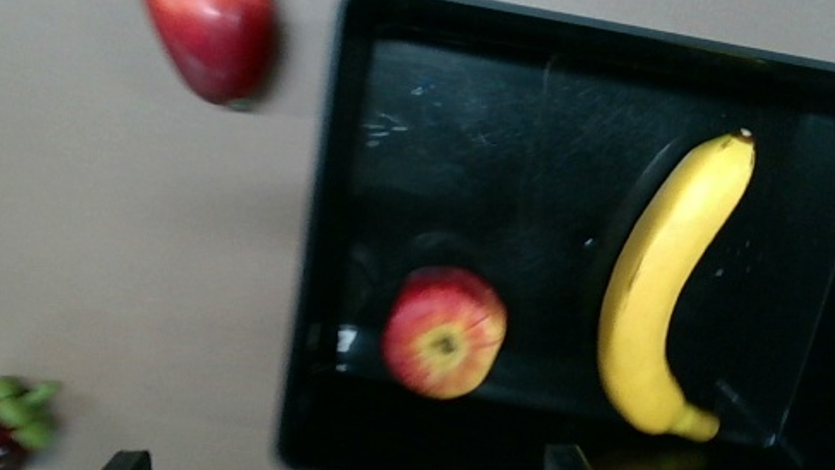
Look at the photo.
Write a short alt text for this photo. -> A banana and a red-and-yellow apple sit in a black tray on a pale surface, with other red items outside it.
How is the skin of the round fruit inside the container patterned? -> It is red with yellow streaks spreading out from a yellow patch around a dark center.
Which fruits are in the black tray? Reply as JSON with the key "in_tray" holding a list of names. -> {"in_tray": ["apple", "banana"]}
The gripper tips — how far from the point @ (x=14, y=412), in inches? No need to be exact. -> 13 inches
